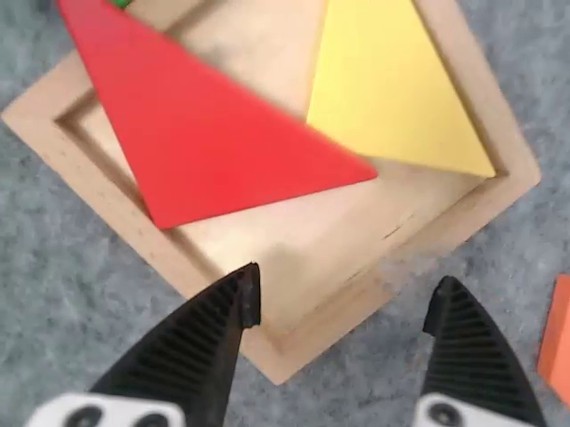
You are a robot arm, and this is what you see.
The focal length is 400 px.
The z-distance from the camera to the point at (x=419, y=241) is 15.8 centimetres.
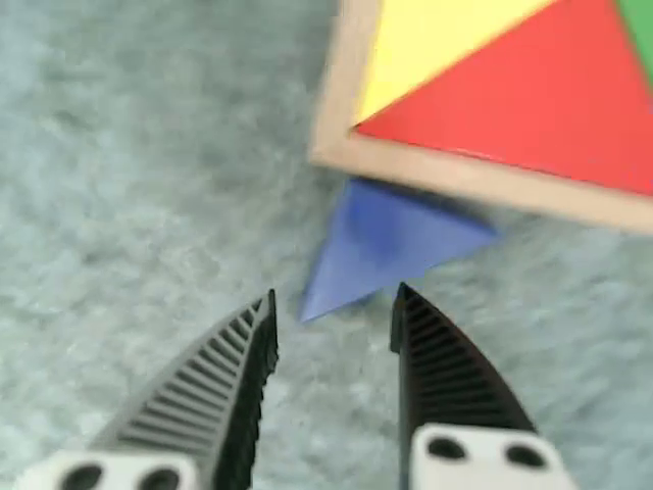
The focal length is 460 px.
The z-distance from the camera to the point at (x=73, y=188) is 14.7 centimetres.
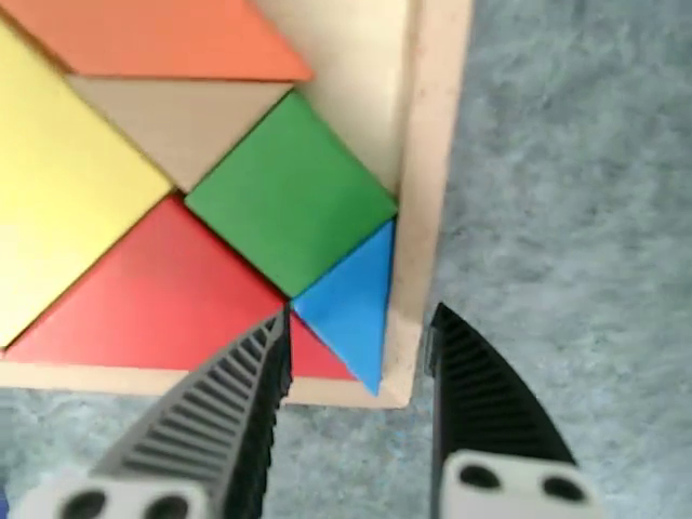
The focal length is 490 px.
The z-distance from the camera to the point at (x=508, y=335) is 12.9 centimetres.
